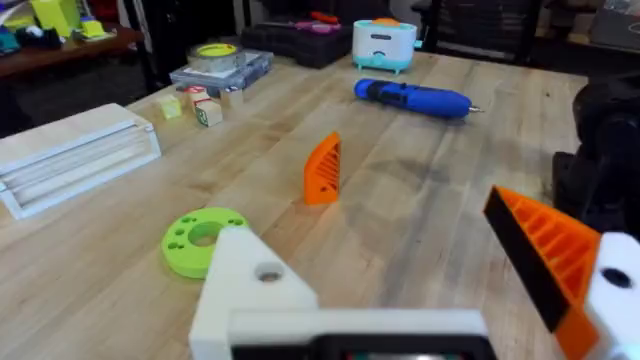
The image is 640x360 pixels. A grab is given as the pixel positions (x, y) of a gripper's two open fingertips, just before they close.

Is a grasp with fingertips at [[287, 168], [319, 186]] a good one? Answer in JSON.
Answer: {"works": false, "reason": "misses"}

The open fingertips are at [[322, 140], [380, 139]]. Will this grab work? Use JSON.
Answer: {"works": false, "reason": "misses"}

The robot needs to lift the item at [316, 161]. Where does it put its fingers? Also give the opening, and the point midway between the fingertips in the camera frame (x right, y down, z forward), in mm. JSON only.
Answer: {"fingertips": [[309, 150], [342, 165]], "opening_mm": 49, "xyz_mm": [10, -30, 422]}

